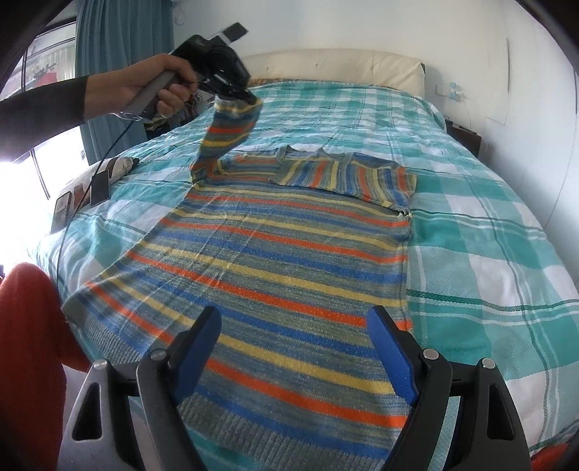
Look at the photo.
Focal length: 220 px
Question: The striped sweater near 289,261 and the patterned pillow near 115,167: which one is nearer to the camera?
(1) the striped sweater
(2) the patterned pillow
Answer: (1)

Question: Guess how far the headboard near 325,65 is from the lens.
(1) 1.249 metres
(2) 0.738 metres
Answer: (1)

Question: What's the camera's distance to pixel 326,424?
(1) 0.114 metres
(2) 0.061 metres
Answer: (1)

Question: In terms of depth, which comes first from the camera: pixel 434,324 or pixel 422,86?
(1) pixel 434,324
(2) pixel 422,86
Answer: (1)

